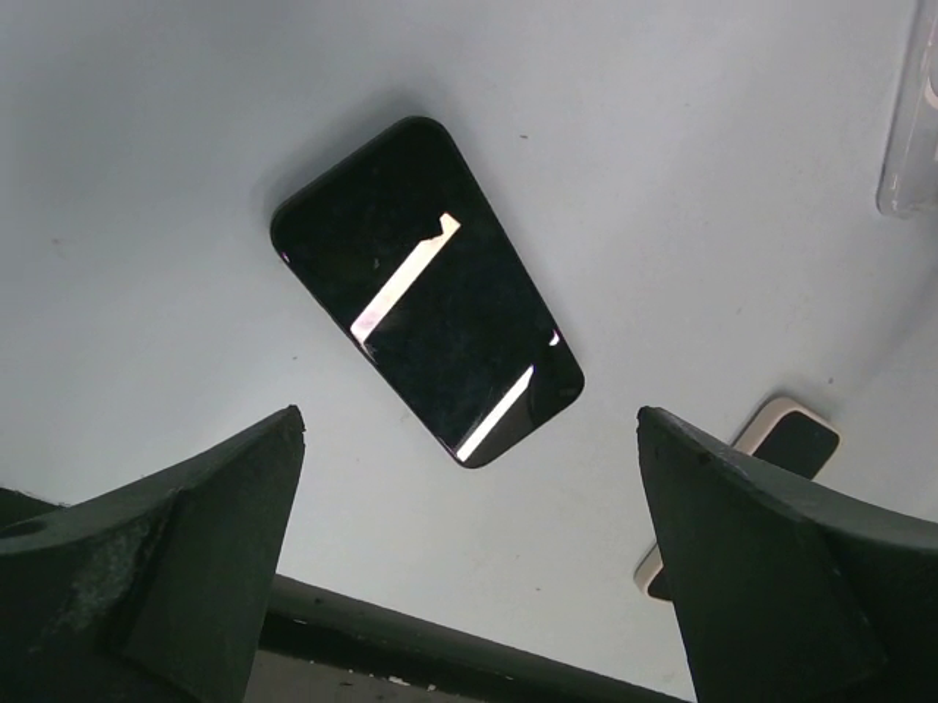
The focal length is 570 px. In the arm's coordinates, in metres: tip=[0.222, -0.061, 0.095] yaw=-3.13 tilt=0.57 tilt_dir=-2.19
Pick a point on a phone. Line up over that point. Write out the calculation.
Phone: at (396, 240)
Going straight down, the gripper lands at: (393, 317)
Error right in the image: about 0.002 m
Error up in the image: about 0.030 m
Image right, in the arm's axes = (cos(yaw), sin(yaw)) = (cos(-3.13), sin(-3.13)) = (-1.000, -0.012)
Image up, in the arm's axes = (-sin(yaw), cos(yaw)) = (0.012, -1.000)
Move = error right * image right + error up * image up = 0.002 * (-1.000, -0.012) + 0.030 * (0.012, -1.000) = (-0.002, -0.030) m
Goal = tip + move = (0.222, -0.061) + (-0.002, -0.030) = (0.220, -0.091) m
Length of the move = sqrt((-0.002)^2 + (-0.030)^2) = 0.030 m
Lined up before the move (within 0.02 m)? 0.030 >= 0.02, so no
